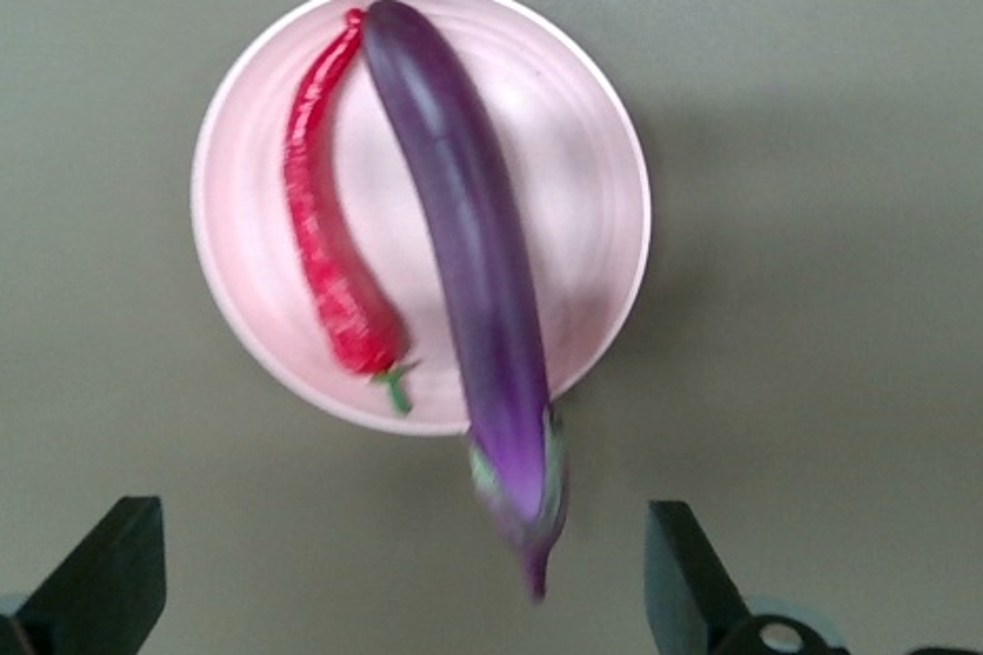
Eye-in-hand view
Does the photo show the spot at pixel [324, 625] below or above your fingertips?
Below.

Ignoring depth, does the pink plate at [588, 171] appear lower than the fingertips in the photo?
No.

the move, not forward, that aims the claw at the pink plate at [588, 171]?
Right by 6.4 cm, then up by 6.2 cm.

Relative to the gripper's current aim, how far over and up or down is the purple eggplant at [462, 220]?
Right by 1.1 cm, then up by 4.5 cm.

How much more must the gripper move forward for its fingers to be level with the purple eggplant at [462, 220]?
15.6 cm.

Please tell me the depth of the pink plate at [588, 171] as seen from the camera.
34.4 cm.

